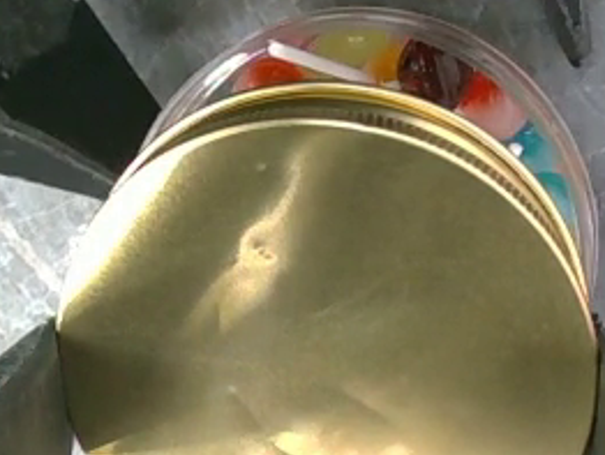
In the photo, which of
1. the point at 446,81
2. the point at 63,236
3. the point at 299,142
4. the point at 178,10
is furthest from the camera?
the point at 63,236

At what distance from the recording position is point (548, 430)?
130 millimetres

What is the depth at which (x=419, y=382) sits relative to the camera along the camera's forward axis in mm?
130

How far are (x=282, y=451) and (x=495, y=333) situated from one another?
37mm

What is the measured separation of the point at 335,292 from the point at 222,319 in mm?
17

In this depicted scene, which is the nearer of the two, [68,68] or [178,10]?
[68,68]

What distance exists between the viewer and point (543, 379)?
0.417 ft

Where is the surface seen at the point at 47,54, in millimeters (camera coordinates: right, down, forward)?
(-49, -34, 178)

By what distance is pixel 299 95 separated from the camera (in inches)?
5.05

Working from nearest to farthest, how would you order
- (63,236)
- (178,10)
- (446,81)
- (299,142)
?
(299,142) < (446,81) < (178,10) < (63,236)

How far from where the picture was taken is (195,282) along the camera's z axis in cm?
13.1

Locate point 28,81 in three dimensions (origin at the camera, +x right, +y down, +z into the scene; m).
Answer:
(-0.050, -0.027, 0.168)

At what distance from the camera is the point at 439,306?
0.414 ft

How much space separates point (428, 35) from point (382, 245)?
56 mm

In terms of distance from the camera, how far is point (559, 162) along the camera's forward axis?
0.169 meters

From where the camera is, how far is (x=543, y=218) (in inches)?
5.08

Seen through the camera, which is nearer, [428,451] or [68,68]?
[428,451]

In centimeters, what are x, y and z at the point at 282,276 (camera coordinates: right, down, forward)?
(-0.3, 0.7, 12.8)

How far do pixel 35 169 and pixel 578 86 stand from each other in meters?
0.116

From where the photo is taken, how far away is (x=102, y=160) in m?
0.178

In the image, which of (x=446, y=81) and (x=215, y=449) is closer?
(x=215, y=449)
